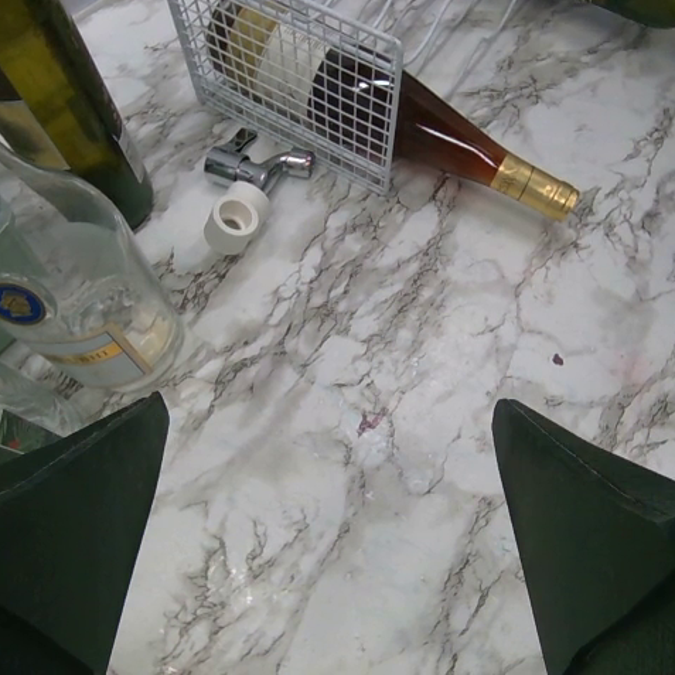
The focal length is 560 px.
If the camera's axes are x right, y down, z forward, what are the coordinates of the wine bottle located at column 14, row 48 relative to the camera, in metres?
(-0.186, -0.160, 0.300)
